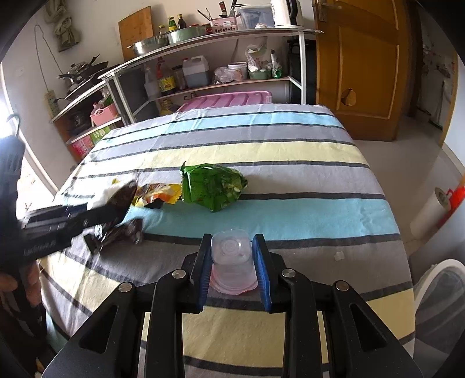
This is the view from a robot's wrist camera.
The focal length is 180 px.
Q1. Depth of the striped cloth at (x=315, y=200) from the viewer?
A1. Its depth is about 16.0 cm.

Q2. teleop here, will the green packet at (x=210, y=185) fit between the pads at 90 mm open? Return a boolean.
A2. true

